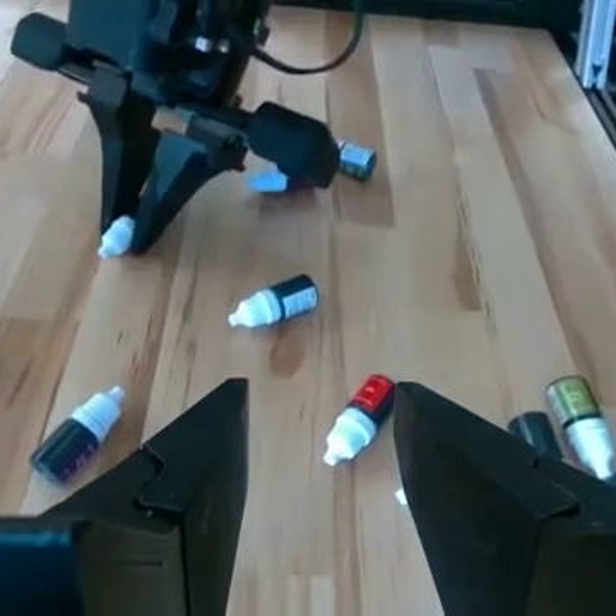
### Looking at the image, how far left or right of the fingertips is the white cap at (118, 233)?
10.2 centimetres left

### The white cap at (118, 233): how far in front of the fingers, along the direction the hand points?
21.1 centimetres

